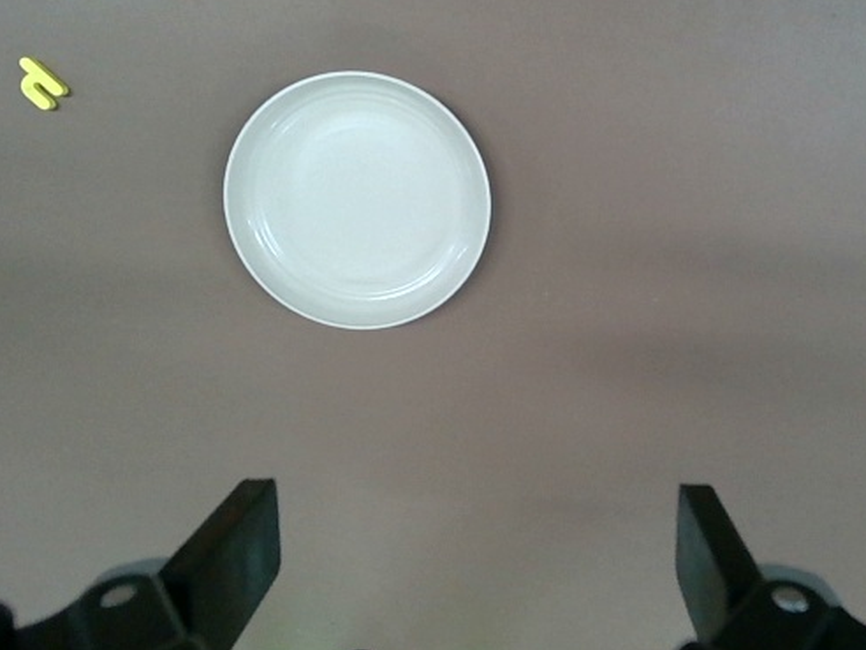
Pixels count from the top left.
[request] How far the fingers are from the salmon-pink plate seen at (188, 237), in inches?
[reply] I don't see a salmon-pink plate.
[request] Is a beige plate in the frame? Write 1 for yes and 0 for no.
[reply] 1
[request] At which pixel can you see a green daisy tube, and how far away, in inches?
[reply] I can't see the green daisy tube here.
